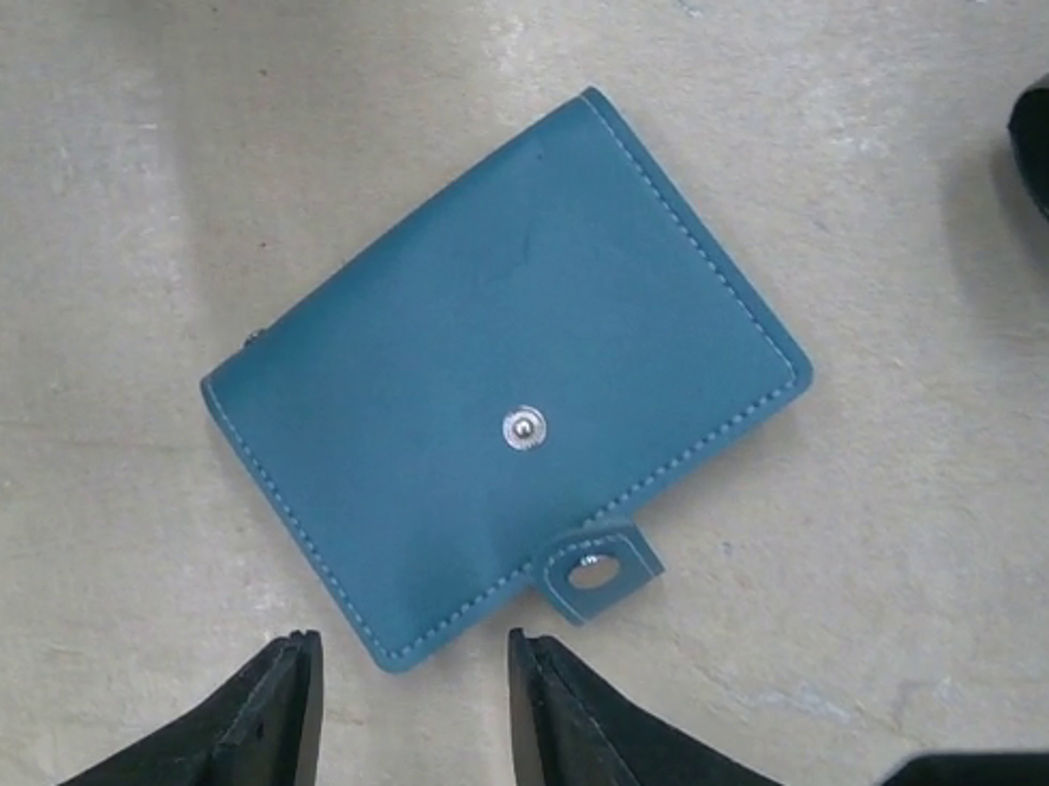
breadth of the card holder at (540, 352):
10.2 cm
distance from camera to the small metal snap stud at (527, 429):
18.7 cm
